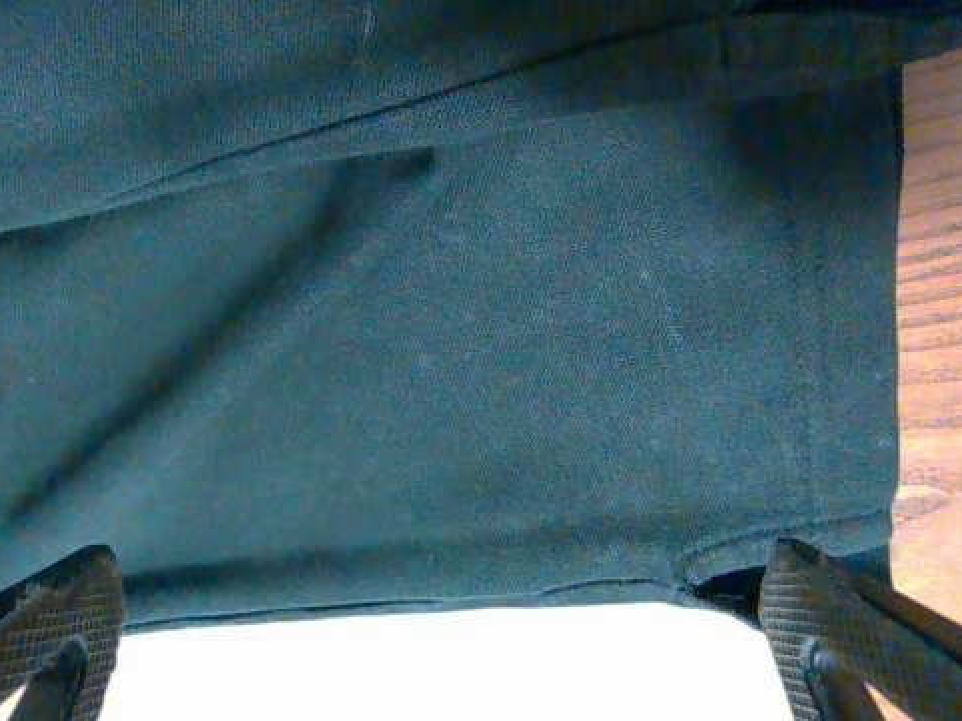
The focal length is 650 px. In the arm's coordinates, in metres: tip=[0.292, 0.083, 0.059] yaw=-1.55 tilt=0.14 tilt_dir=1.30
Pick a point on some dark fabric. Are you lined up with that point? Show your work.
Dark fabric: pixel (355, 303)
Going straight down, the gripper lands at: (479, 388)
Error right in the picture ≈ -0.031 m
Error up in the picture ≈ 0.021 m
Picture right, in the arm's axes = (cos(yaw), sin(yaw)) = (cos(-1.55), sin(-1.55)) = (0.021, -1.000)
Picture up, in the arm's axes = (-sin(yaw), cos(yaw)) = (1.000, 0.021)
Move = error right * picture right + error up * picture up = -0.031 * (0.021, -1.000) + 0.021 * (1.000, 0.021) = (0.020, 0.031) m
New position = tip + move = (0.292, 0.083) + (0.020, 0.031) = (0.312, 0.114) m
Distance to move = sqrt(0.020^2 + 0.031^2) = 0.037 m
Lined up (within 0.02 m)? 0.037 >= 0.02, so no
